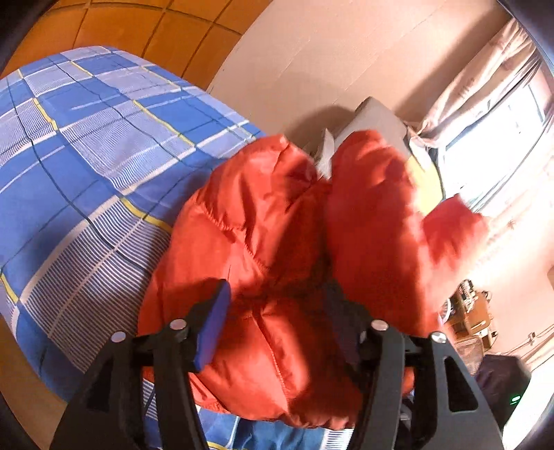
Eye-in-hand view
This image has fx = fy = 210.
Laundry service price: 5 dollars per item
1. Under 100 inches from the camera, pixel (333, 96)?
yes
2. Let me know the depth of pixel (311, 114).
47.4 inches
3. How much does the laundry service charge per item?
5 dollars
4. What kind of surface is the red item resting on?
It is resting on a flat surface covered with a blue checked sheet, which looks like a bed.
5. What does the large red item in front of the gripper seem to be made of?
It seems to be made of thin, wrinkled fabric.
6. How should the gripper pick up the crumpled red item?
Pinch a fold and lift gently.
